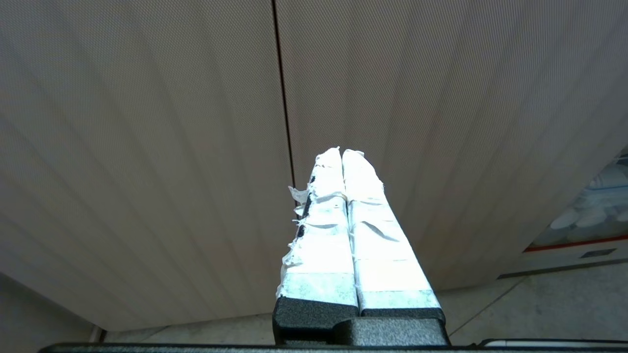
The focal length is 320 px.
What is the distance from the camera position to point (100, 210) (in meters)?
0.37

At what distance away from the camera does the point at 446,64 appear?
27.8 centimetres

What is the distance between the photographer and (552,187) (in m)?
0.46

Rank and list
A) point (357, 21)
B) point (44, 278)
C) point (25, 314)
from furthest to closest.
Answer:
point (25, 314) > point (44, 278) > point (357, 21)

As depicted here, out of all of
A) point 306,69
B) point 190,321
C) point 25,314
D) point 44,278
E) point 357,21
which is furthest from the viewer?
point 190,321

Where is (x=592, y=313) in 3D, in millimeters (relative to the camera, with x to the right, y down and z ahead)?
(631, 300, 733)

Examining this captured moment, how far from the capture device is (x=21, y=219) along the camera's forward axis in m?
0.37

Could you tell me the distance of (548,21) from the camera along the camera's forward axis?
26.2 cm

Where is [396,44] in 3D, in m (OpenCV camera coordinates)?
(0.065, -0.111, 0.258)

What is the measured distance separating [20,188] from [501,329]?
879 millimetres

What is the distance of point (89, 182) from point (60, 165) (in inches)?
1.18

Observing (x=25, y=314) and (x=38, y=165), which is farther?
(x=25, y=314)

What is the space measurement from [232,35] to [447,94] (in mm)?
200

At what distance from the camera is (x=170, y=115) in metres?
0.28

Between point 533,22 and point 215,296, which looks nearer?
point 533,22

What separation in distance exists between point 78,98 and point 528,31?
377 millimetres

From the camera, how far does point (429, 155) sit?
0.37m

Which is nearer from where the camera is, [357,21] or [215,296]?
[357,21]

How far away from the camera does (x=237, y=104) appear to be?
0.28 m

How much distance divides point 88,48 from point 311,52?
16.5 centimetres

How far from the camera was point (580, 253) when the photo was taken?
721mm

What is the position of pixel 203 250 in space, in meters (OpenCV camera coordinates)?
(-0.164, 0.100, 0.466)

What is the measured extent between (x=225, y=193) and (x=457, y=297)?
643 millimetres
